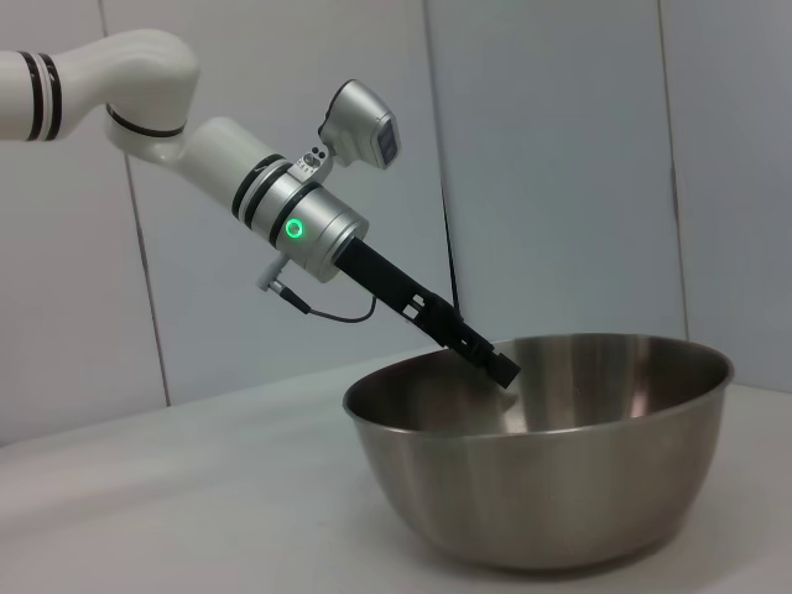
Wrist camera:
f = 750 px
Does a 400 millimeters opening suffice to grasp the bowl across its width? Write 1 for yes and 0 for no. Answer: 1
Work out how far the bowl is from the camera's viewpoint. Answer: It's about 350 millimeters away.
